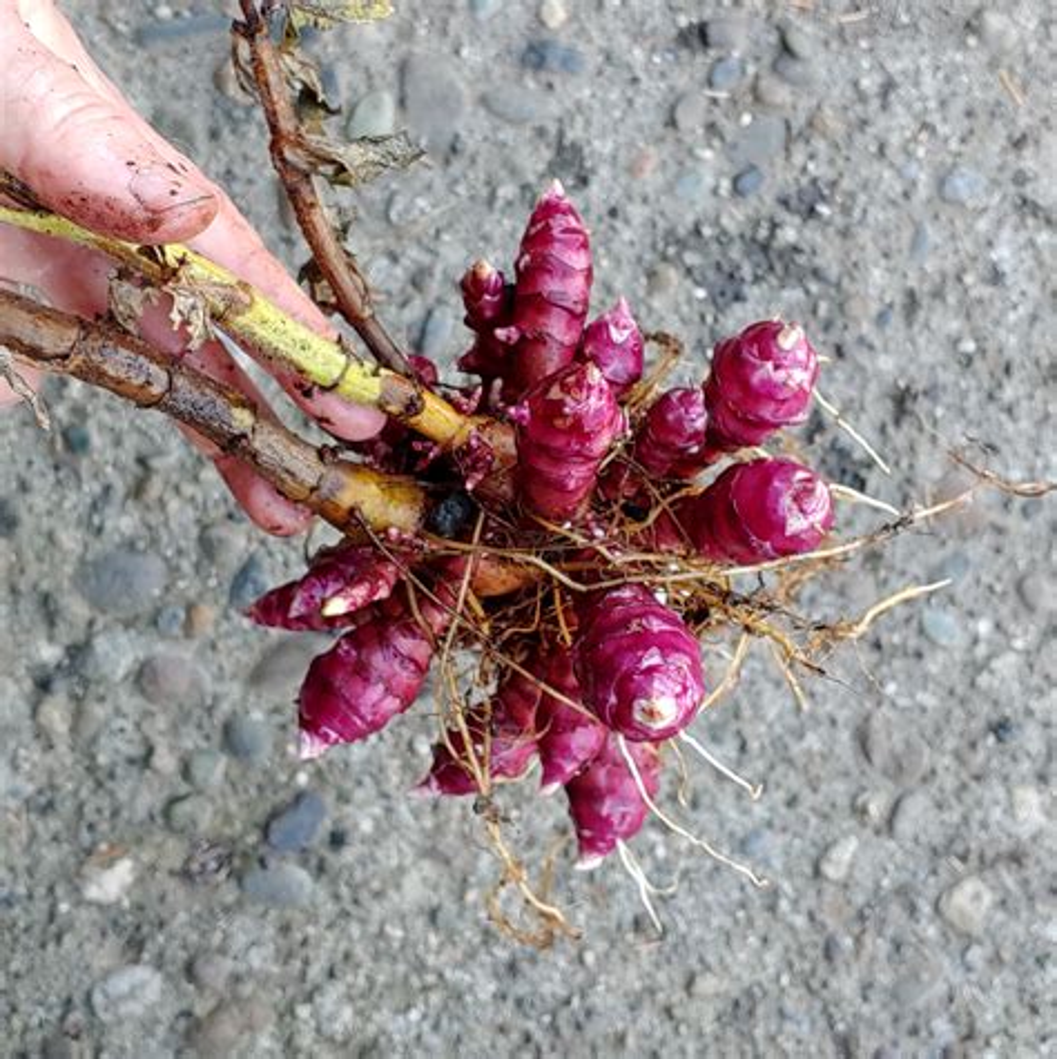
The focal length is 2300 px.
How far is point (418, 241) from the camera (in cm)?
83.6
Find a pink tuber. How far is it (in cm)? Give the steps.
Pixel: (549, 290)
Opposite edges: (529, 389), (563, 188)
Size in pixels = sqrt((563 - 529)^2 + (389 - 188)^2) = 204 px
Physical size ≈ 5.7 cm
Distance from the camera = focal length * physical size / size in pixels = 2300 * 5.7 / 204 = 64.3 cm
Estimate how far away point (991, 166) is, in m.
0.859
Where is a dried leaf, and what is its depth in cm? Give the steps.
Pixel: (357, 157)
Opposite edges: (304, 159), (424, 152)
Size in pixels = sqrt((424 - 304)^2 + (159 - 152)^2) = 120 px
Physical size ≈ 3.3 cm
Distance from the camera = focal length * physical size / size in pixels = 2300 * 3.3 / 120 = 63.2 cm
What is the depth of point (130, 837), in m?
0.798
